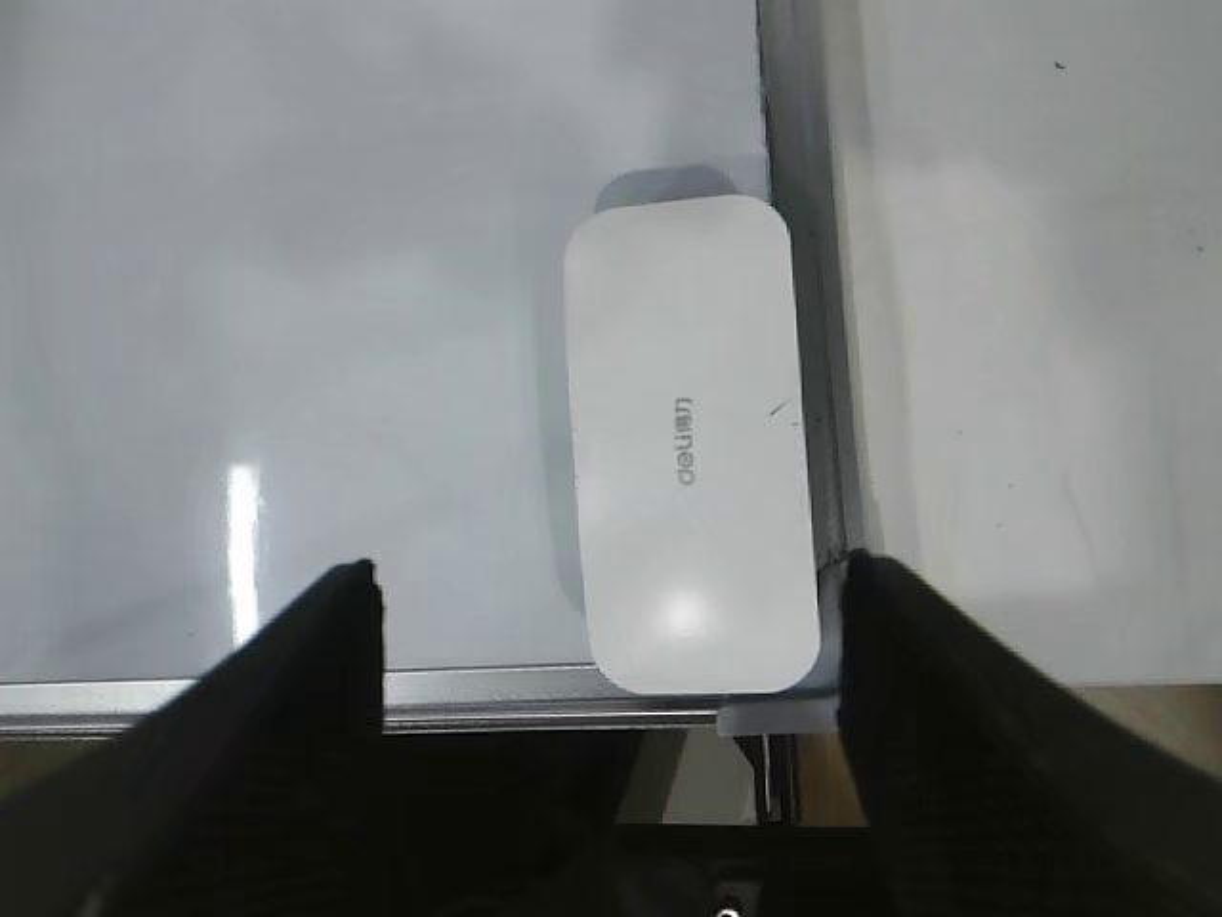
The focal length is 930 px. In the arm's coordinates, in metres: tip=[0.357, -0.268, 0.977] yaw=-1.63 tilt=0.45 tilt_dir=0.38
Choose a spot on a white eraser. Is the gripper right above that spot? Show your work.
White eraser: pixel (692, 476)
Where the gripper would land: (692, 507)
Offset right in the image ≈ 0.000 m
Offset up in the image ≈ 0.008 m
Image right, in the arm's axes = (cos(yaw), sin(yaw)) = (cos(-1.63), sin(-1.63)) = (-0.059, -0.998)
Image up, in the arm's axes = (-sin(yaw), cos(yaw)) = (0.998, -0.059)
Move = offset right · image right + offset up · image up = 0.000 · (-0.059, -0.998) + 0.008 · (0.998, -0.059) = (0.008, 0.000) m
New position = tip + move = (0.357, -0.268) + (0.008, 0.000) = (0.365, -0.268) m
Length of the move = √(0.008² + 0.000²) = 0.008 m
Lined up (within 0.02 m)? 0.008 < 0.02, so yes
